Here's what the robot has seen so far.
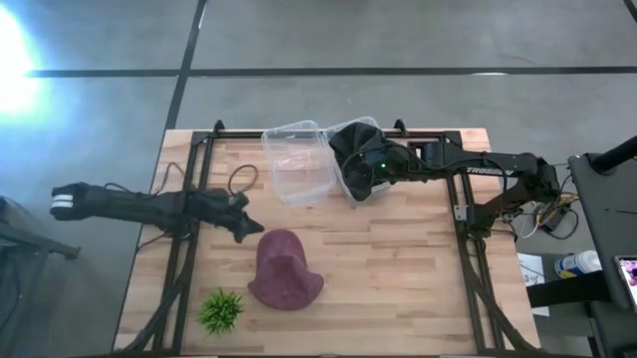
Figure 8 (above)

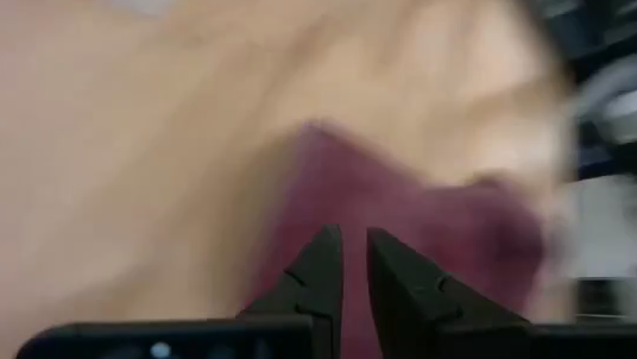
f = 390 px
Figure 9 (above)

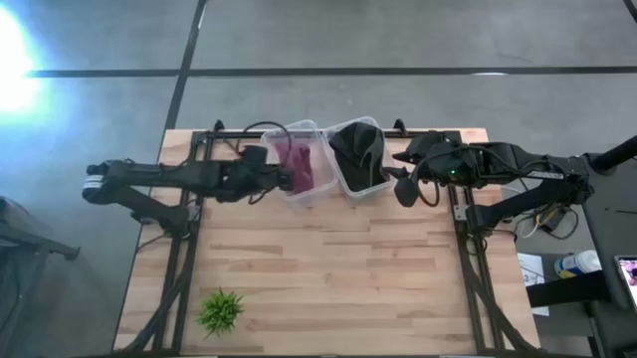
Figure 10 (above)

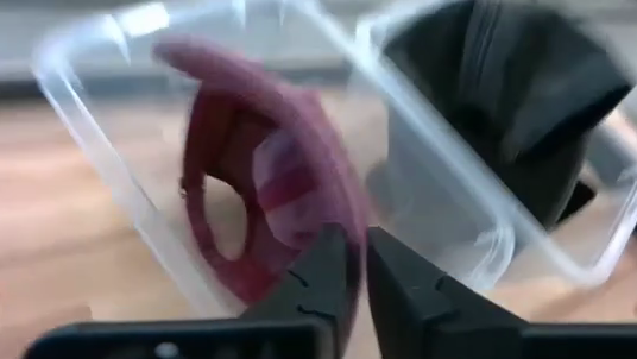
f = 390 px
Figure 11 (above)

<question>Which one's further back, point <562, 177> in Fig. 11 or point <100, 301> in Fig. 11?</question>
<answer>point <562, 177> in Fig. 11</answer>
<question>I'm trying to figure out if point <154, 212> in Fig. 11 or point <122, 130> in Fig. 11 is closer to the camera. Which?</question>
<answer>point <154, 212> in Fig. 11</answer>
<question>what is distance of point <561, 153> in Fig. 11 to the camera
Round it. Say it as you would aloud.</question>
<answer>fifteen inches</answer>
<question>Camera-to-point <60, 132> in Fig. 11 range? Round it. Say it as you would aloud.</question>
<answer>fourteen inches</answer>
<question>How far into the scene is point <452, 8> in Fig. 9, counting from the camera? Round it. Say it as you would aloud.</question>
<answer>seventeen inches</answer>
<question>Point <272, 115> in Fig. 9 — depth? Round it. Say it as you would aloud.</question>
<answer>nine inches</answer>
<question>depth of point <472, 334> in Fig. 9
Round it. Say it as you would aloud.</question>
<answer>two inches</answer>
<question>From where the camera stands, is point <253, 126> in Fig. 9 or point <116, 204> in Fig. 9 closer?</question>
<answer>point <116, 204> in Fig. 9</answer>
